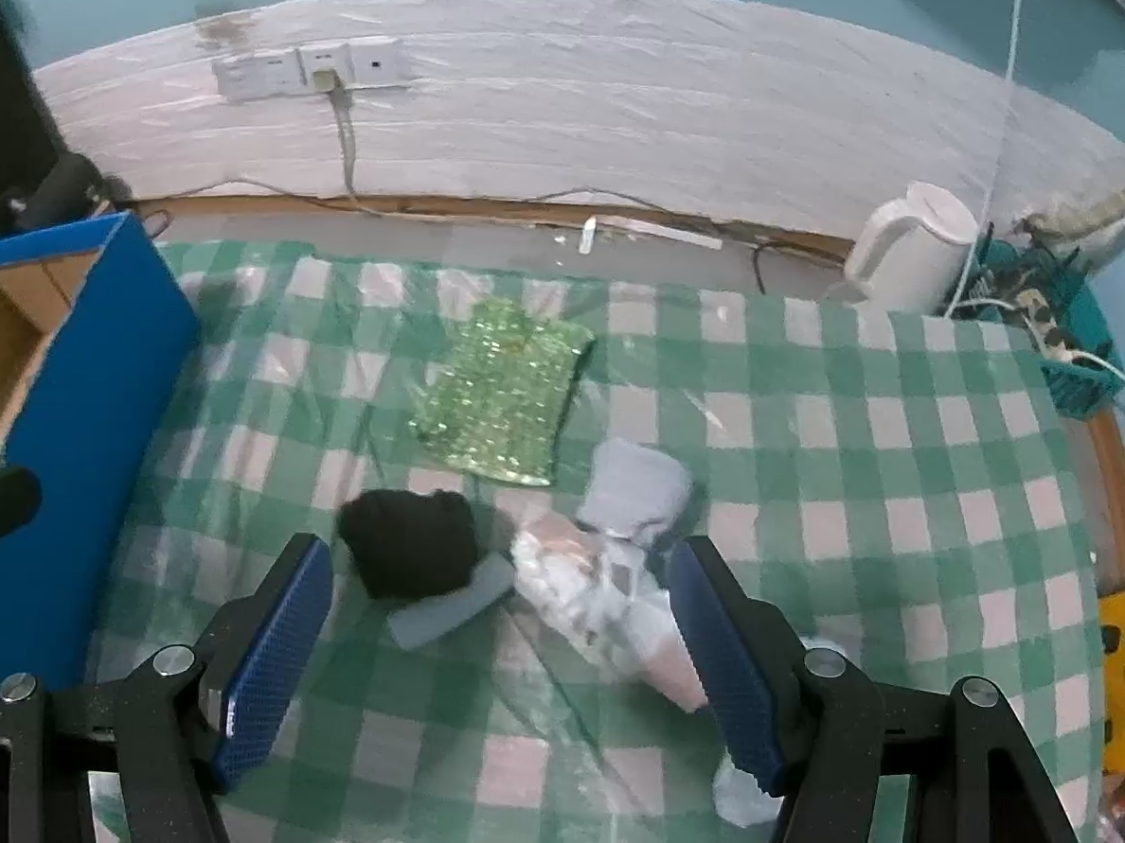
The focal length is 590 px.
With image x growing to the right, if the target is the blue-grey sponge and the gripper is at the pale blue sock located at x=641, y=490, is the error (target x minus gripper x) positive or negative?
negative
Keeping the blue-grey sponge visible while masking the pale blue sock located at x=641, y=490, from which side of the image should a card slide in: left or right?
right
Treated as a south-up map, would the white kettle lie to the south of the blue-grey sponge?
yes
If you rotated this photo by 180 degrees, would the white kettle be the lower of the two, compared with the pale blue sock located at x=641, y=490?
yes
